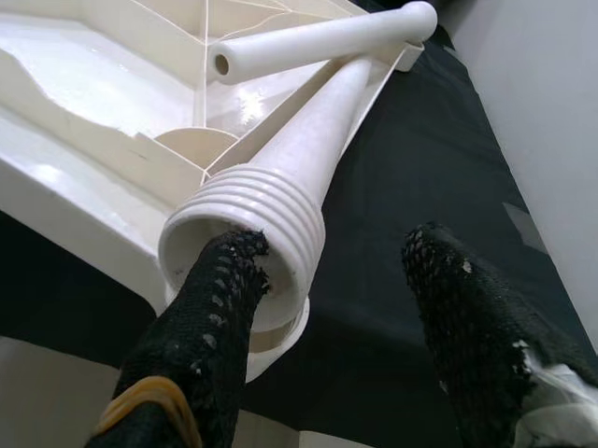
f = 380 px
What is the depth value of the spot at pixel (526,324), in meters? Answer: The depth is 0.060 meters.
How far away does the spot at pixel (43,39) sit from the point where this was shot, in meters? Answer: Roughly 0.238 meters.
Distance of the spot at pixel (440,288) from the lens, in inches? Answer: The spot at pixel (440,288) sits about 3.1 inches away.
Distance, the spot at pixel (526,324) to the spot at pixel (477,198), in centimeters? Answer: Roughly 34.5 centimeters in a straight line.
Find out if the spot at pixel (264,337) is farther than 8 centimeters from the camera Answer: yes
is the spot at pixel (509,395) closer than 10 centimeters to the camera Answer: yes
